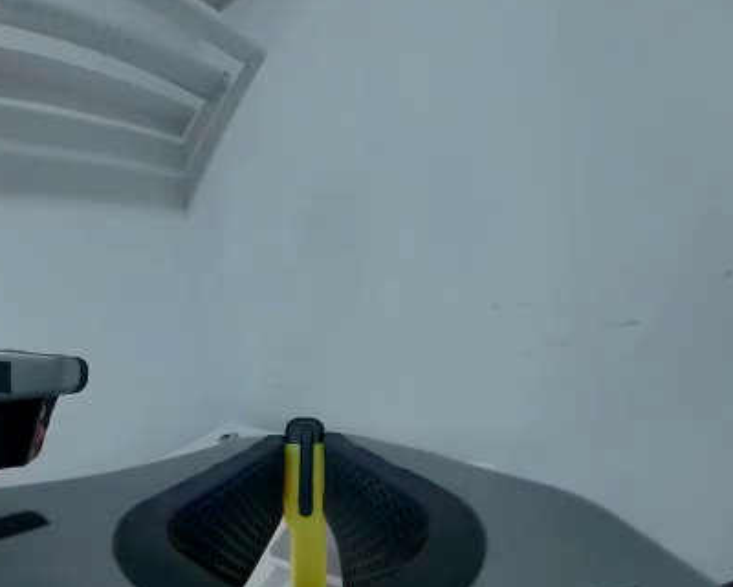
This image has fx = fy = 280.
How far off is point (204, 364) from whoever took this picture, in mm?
Around 936 mm.
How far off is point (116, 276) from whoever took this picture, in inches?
Around 26.8 in.
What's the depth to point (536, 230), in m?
Around 0.528 m.
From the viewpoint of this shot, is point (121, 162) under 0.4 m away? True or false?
False.
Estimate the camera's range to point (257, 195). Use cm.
Around 78.9 cm.
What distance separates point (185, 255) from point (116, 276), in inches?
Around 11.3 in.
